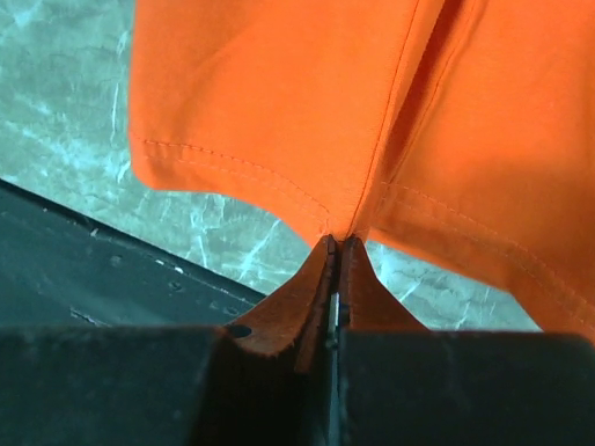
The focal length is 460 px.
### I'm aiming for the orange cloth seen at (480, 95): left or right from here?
right

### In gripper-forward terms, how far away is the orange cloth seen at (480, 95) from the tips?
roughly 0.034m

